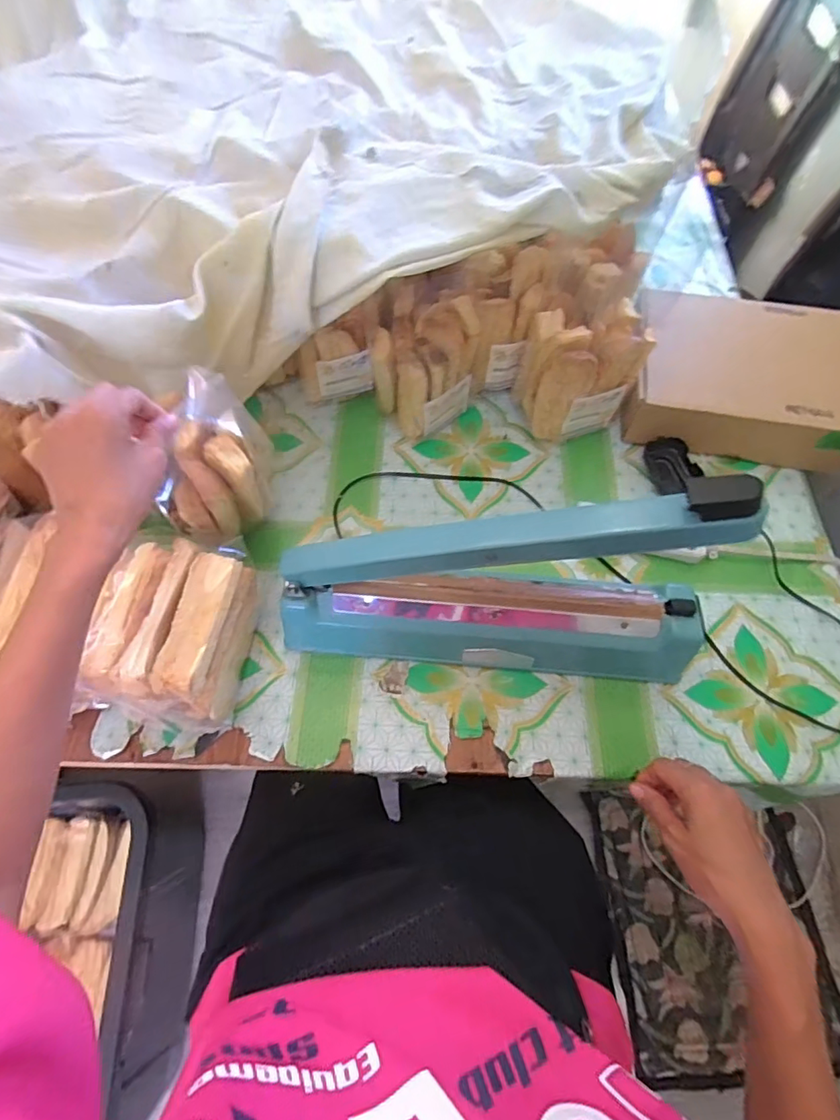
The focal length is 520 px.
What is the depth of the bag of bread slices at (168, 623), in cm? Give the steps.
Endpoints: (189, 541), (140, 716)
Real size ≈ 16.6 cm
Apparent size = √((189 - 140)² + (716 - 541)²) = 182 px
Distance = focal length × real size / apparent size = 520 × 16.6 / 182 = 47.4 cm
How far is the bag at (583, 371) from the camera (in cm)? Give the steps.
Endpoints: (559, 309), (559, 442)
Real size ≈ 15.6 cm
Apparent size = 442 - 309 = 133 px
Distance = focal length × real size / apparent size = 520 × 15.6 / 133 = 61.0 cm
